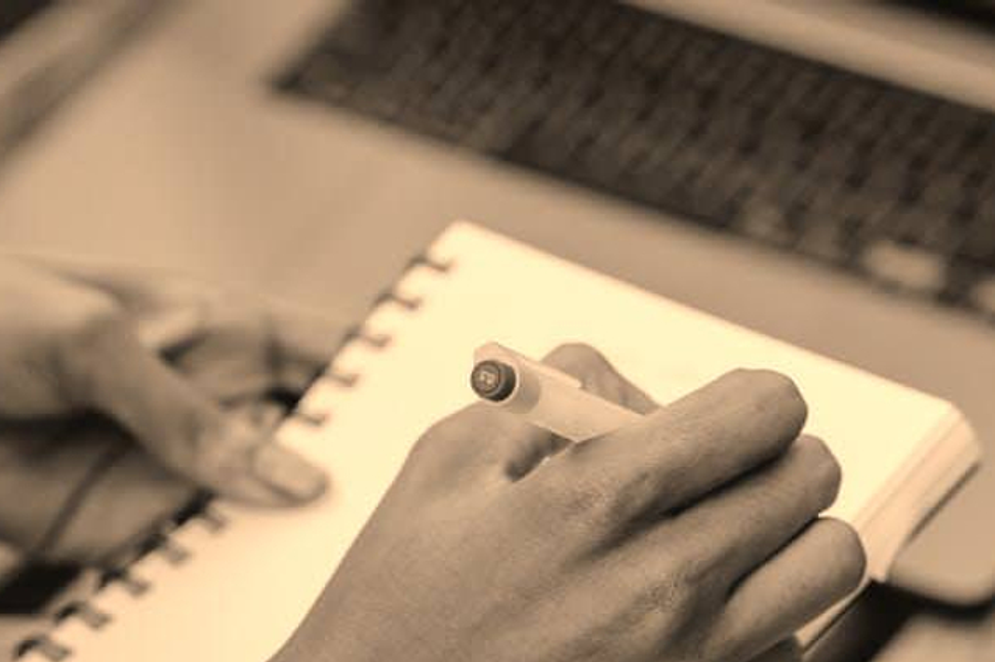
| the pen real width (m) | 0.013 |
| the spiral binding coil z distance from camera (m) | 0.871 |
